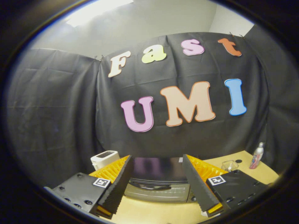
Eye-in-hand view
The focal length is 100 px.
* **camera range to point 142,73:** 31.7 inches
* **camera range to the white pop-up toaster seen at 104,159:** 21.5 inches
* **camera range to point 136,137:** 31.8 inches
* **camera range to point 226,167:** 14.5 inches
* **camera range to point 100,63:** 41.5 inches
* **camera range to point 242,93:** 19.7 inches
